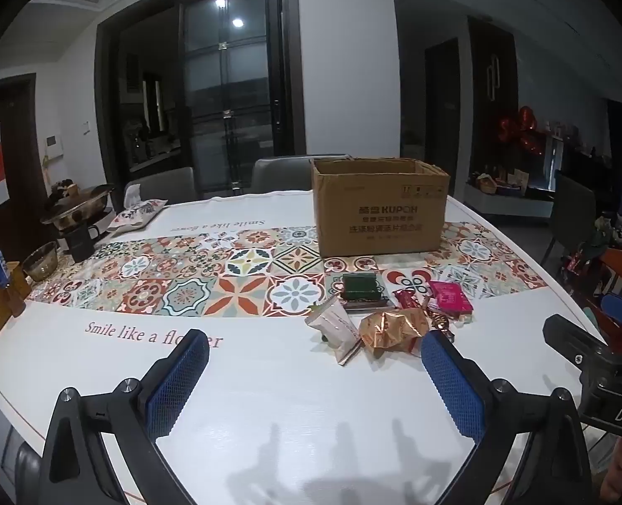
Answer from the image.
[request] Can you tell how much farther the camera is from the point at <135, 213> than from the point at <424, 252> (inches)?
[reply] 7.6
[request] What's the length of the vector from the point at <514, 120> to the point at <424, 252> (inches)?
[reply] 108.3
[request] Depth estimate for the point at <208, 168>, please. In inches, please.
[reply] 64.6
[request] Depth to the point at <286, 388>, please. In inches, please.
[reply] 9.5
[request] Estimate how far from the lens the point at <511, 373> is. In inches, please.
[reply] 8.3
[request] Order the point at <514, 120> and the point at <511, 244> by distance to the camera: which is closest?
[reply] point at <511, 244>
